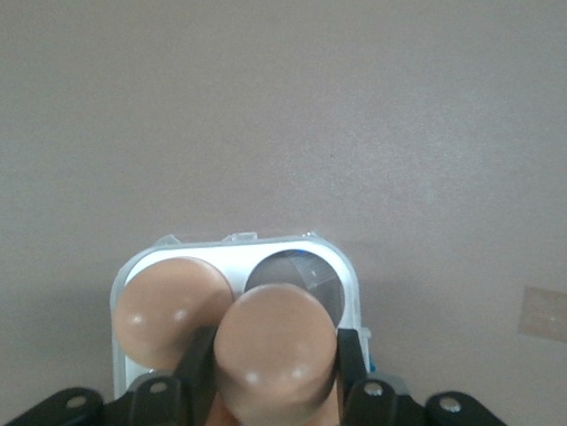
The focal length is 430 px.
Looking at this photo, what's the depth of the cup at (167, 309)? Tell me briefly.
Somewhere near 0.163 m.
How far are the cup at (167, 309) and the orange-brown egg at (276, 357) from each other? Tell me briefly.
Around 0.048 m.
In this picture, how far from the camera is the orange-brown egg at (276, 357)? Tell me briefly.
About 0.139 m from the camera.
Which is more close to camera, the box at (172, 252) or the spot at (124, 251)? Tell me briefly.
The box at (172, 252), by the look of it.
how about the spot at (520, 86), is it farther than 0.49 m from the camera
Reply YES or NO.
NO.
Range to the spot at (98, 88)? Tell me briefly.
Approximately 0.225 m.
